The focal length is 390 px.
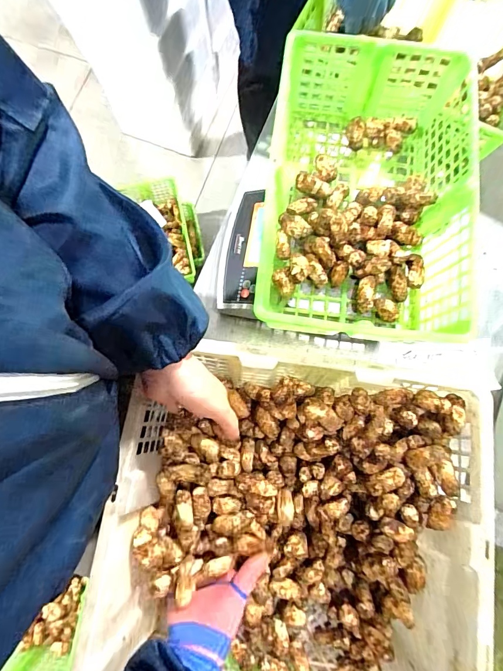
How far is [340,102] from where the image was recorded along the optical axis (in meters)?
0.500

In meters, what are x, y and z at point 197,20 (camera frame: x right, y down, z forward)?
(-0.145, -0.842, 1.037)

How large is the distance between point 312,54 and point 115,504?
20.49 inches

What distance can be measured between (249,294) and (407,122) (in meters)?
0.299

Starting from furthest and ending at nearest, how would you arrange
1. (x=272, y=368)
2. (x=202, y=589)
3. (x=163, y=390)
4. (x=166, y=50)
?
1. (x=166, y=50)
2. (x=202, y=589)
3. (x=272, y=368)
4. (x=163, y=390)

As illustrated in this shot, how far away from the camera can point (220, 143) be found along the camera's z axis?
1.377 m

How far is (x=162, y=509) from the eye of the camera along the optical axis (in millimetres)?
431

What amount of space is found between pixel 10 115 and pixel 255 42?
0.855 m

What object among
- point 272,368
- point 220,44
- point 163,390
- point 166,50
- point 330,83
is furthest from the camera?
point 220,44

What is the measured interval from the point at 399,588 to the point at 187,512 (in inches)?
9.61

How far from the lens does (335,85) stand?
476 mm

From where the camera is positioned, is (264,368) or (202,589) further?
(202,589)

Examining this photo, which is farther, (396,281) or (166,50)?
(166,50)

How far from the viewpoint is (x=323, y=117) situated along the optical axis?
1.716 ft

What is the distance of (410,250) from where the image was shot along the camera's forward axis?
475 millimetres

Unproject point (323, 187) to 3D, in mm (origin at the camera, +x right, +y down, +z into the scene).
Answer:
(90, -183, 480)

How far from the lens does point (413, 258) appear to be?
1.510 feet

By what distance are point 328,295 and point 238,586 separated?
343 mm

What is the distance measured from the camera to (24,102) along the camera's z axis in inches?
9.57

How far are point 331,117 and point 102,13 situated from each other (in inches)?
35.49

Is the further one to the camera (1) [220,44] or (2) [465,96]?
(1) [220,44]

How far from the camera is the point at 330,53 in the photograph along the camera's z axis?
1.441 feet

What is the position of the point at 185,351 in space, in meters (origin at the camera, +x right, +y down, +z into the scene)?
(-0.055, 0.013, 0.324)
